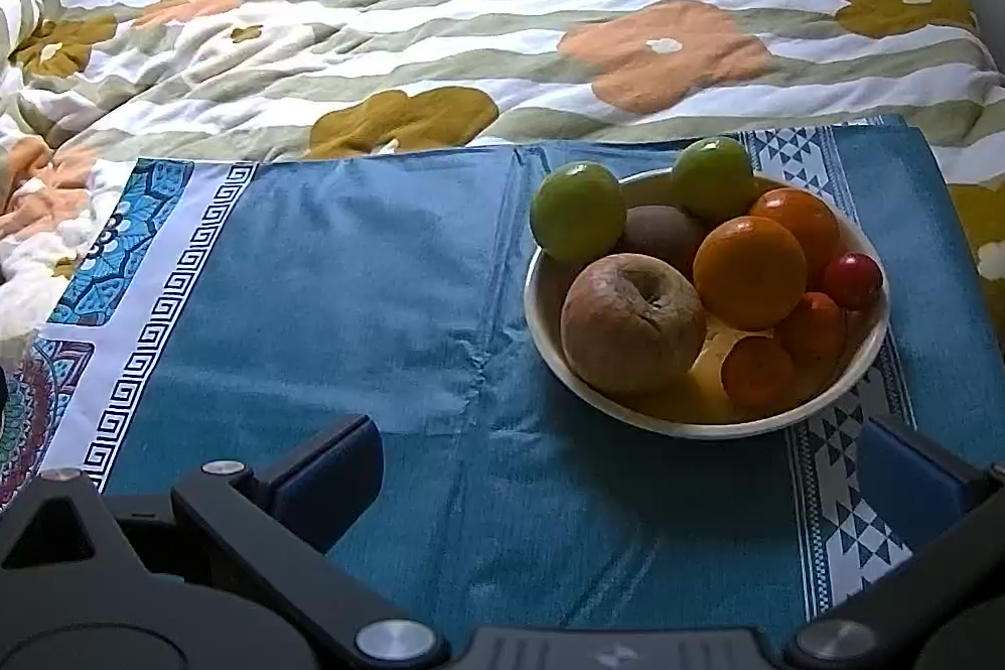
Facing the camera, which way do I nudge the red tomato near <853, 278> so it gets nearer the kiwi, my left or right? -> right
Is the kiwi's pixel column index in the image higher than the red tomato near <853, 278>'s? -> no
